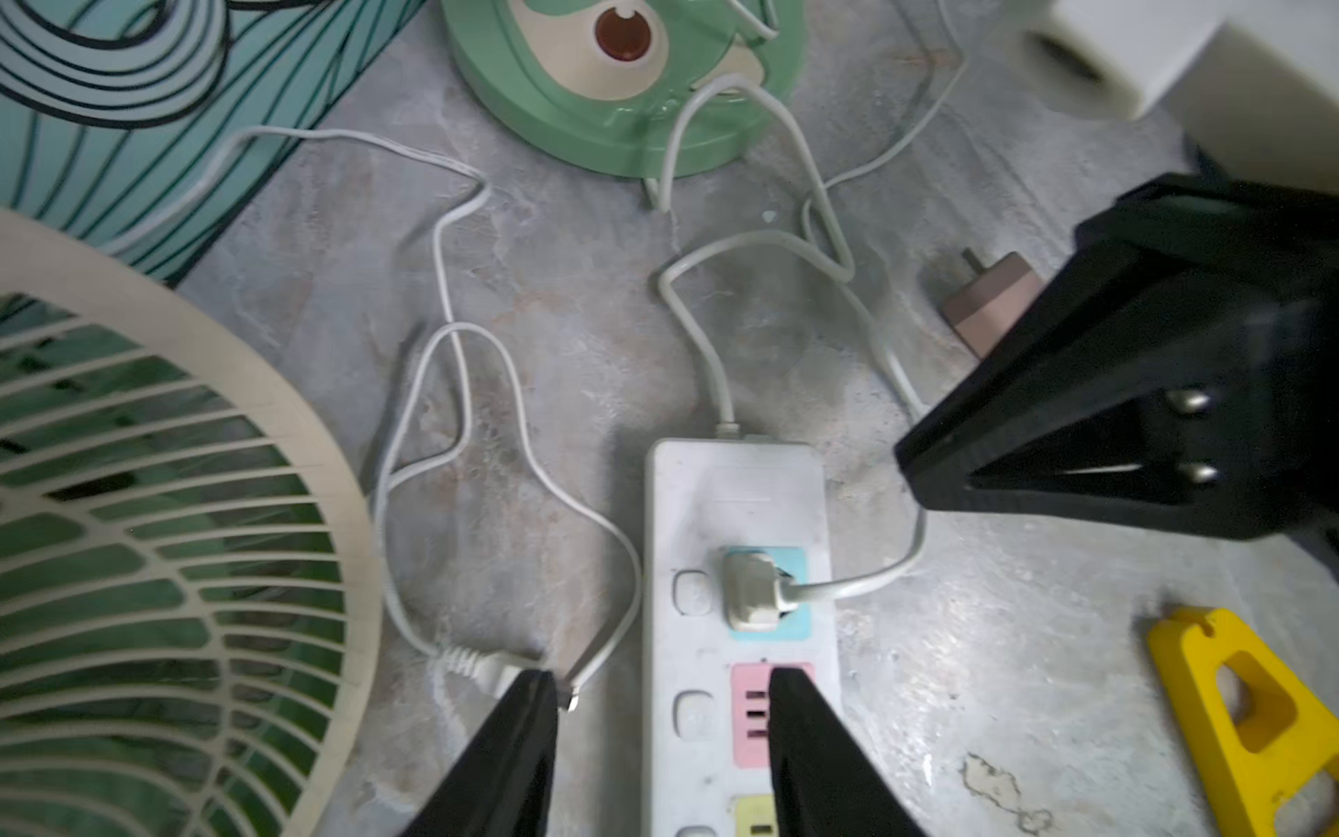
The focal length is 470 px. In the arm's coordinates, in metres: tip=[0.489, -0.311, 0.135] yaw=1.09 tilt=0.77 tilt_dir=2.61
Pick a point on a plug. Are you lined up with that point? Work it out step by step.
Plug: at (755, 605)
Where the gripper would land if lowered straight down: (650, 637)
Error right in the picture ≈ 0.042 m
Error up in the picture ≈ 0.011 m
Picture right, in the arm's axes = (cos(yaw), sin(yaw)) = (cos(1.09), sin(1.09)) = (0.462, 0.887)
Picture up, in the arm's axes = (-sin(yaw), cos(yaw)) = (-0.887, 0.462)
Move = error right × picture right + error up × picture up = 0.042 × (0.462, 0.887) + 0.011 × (-0.887, 0.462) = (0.010, 0.042) m
New position = tip + move = (0.489, -0.311) + (0.010, 0.042) = (0.499, -0.269) m
Length of the move = √(0.010² + 0.042²) = 0.043 m
Lined up (within 0.02 m)? 0.043 ≥ 0.02, so no
